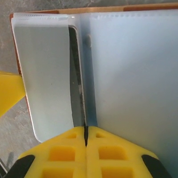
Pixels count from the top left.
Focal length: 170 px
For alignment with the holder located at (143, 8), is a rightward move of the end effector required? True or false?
true

